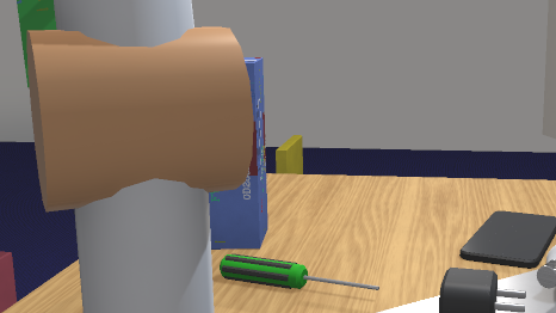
Prompt: Camera-to-spot at (226, 225) range in m? Format: JSON
Response: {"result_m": 0.734}

Prompt: Report the point-to-point distance between the screwdriver at (273, 272) and the charger at (474, 298). Measure in m. Format: JSON
Response: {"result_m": 0.271}

Prompt: Range to the screwdriver at (273, 272) in m? Format: JSON
Response: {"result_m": 0.629}

Prompt: How far is the spot at (505, 196) located from the phone at (512, 239) in m? Format: JSON
Response: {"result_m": 0.196}

Prompt: Distance from camera: which is greater, the phone at (512, 239) or the charger at (474, 298)? Format: JSON
Response: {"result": "phone"}

